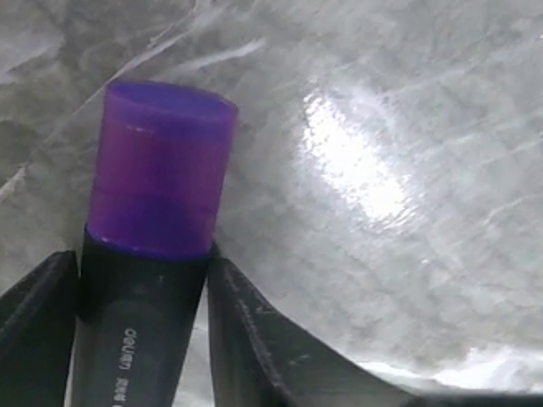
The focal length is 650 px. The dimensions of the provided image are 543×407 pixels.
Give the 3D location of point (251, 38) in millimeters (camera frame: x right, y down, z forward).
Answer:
(-4, -33, 129)

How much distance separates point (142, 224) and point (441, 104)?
2.59 inches

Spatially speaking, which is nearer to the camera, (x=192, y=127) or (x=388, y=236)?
(x=192, y=127)

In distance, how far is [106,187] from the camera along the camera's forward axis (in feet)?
0.41

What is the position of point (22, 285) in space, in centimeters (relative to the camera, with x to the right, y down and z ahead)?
(-4.6, 1.5, 11.3)

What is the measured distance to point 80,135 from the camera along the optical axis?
13.5cm

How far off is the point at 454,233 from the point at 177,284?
0.208 ft

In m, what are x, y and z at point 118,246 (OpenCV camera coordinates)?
(-0.031, 0.009, 0.129)

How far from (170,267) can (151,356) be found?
0.02 metres

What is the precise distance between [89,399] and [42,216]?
1.75 inches

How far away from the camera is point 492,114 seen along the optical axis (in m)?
0.14

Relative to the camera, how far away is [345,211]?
0.15 meters

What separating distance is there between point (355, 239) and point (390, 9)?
51mm

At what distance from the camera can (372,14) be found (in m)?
0.13

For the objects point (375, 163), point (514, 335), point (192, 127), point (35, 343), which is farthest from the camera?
point (514, 335)

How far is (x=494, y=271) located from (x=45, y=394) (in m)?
0.10

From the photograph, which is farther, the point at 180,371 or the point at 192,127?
the point at 180,371

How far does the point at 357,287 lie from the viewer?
0.518ft

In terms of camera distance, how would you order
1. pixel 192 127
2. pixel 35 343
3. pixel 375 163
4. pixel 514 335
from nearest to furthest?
1. pixel 35 343
2. pixel 192 127
3. pixel 375 163
4. pixel 514 335

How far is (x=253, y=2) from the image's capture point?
0.412 feet

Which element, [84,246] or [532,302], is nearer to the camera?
[84,246]

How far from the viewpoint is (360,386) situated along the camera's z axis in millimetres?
79

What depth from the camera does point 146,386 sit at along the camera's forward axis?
14.6 cm
